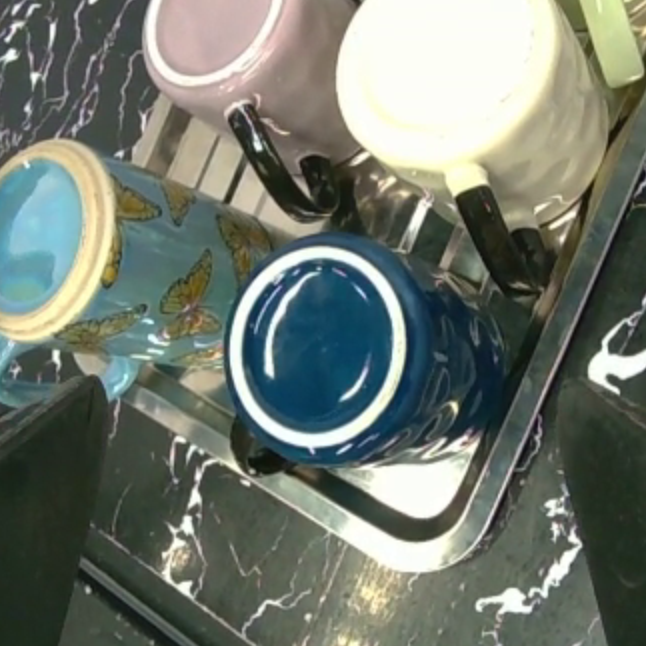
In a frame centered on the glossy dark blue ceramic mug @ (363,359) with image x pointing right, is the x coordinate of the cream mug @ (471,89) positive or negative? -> positive
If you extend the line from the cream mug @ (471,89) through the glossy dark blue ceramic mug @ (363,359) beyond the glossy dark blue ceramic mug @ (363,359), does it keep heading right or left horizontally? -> left
